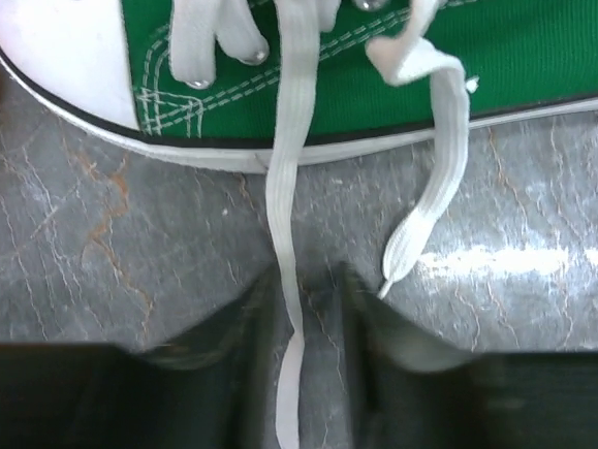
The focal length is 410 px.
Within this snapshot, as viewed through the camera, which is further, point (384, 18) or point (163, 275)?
point (163, 275)

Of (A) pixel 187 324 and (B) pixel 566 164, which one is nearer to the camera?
(B) pixel 566 164

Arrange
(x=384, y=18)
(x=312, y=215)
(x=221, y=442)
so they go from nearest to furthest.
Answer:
(x=221, y=442) → (x=384, y=18) → (x=312, y=215)

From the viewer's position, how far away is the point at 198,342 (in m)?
0.079

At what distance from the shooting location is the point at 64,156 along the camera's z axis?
167mm

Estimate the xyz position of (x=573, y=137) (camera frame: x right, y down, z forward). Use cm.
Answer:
(9.3, -2.9, 13.2)

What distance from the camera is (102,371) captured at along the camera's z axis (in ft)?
0.109

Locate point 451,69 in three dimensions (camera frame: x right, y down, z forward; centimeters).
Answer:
(3.8, -3.9, 9.9)

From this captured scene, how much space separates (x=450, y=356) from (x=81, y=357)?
59mm

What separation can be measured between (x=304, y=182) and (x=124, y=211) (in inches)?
2.93

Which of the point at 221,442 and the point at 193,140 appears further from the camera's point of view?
the point at 193,140

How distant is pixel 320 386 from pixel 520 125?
122 mm

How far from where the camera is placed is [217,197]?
157mm

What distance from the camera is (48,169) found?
6.64 inches

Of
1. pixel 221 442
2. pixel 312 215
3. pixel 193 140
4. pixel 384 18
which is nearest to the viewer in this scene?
pixel 221 442

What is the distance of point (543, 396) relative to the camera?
3.1cm

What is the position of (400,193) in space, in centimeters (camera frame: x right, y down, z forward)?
(3.6, -1.1, 14.5)

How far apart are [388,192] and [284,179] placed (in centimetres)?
3.9

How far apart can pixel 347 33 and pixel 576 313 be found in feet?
0.405

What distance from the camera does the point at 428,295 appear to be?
148 millimetres

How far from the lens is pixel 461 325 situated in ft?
0.483

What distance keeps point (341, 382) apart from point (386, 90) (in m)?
0.110

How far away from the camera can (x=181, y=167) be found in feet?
0.519
